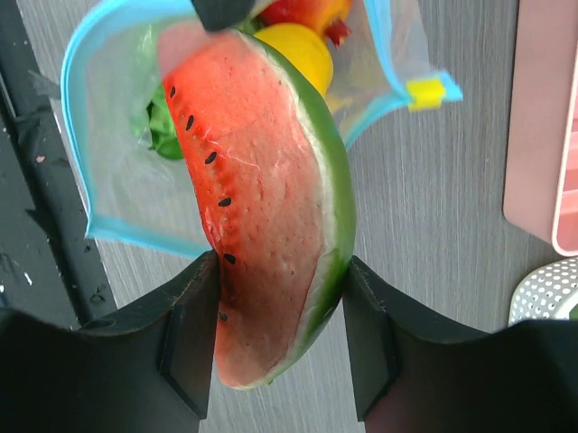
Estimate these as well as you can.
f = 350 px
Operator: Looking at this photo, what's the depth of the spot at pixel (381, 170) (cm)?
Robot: 38.3 cm
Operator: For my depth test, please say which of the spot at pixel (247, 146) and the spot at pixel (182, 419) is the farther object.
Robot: the spot at pixel (247, 146)
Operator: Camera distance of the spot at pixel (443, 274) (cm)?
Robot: 43.9 cm
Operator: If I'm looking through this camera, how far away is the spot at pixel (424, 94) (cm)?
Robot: 14.2 cm
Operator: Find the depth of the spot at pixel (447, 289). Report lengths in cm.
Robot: 44.6 cm
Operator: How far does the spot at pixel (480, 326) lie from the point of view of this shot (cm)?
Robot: 47.5 cm
